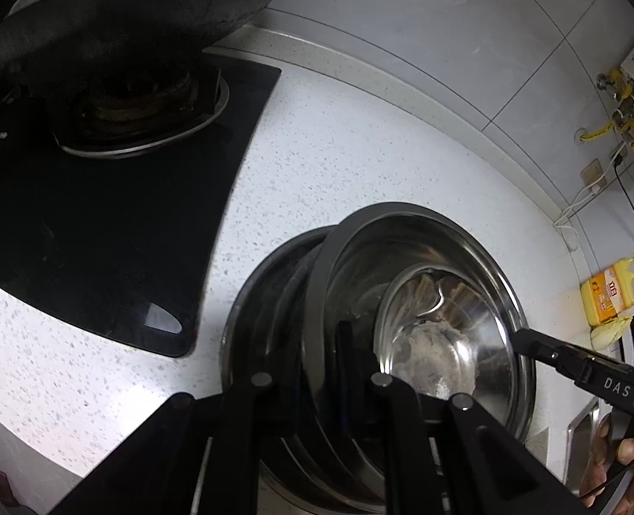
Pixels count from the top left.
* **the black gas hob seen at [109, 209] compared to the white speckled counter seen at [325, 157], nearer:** The black gas hob
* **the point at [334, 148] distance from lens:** 26.4 cm
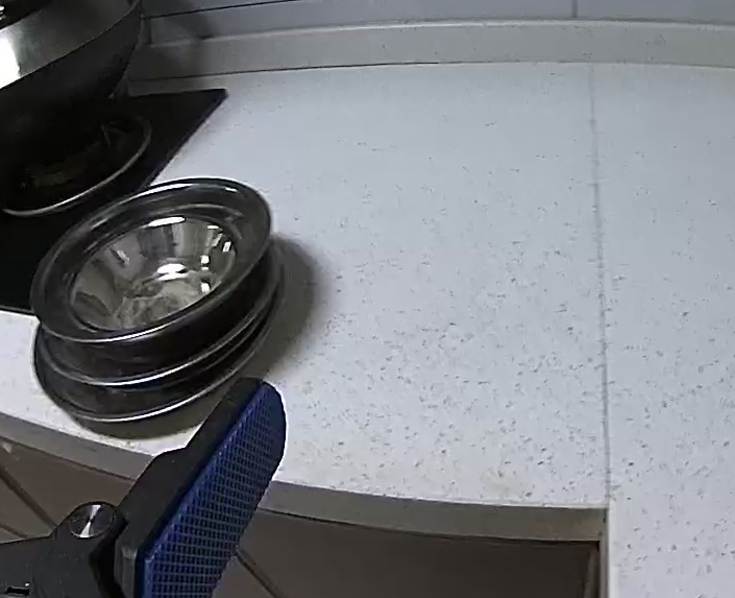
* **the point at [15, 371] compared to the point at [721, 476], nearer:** The point at [721, 476]
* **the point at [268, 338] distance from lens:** 43.9 cm
